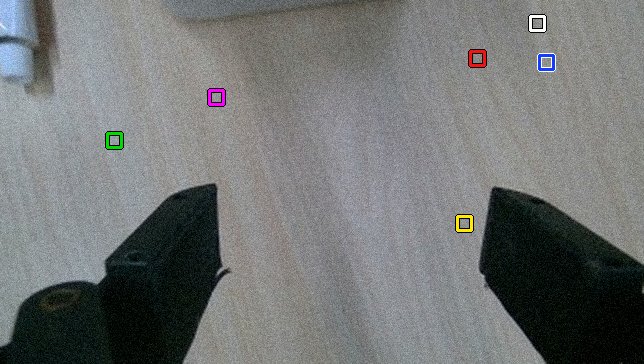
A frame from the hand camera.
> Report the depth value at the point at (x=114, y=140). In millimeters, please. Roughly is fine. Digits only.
216
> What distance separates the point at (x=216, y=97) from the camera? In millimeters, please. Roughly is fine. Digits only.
229
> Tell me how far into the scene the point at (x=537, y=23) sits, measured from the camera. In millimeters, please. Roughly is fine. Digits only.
279
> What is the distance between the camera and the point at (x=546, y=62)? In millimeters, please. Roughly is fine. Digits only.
279
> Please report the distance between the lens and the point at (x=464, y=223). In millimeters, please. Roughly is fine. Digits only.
260
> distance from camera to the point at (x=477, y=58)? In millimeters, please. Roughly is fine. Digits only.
268
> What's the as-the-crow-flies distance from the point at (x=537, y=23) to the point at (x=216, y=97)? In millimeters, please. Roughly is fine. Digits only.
223
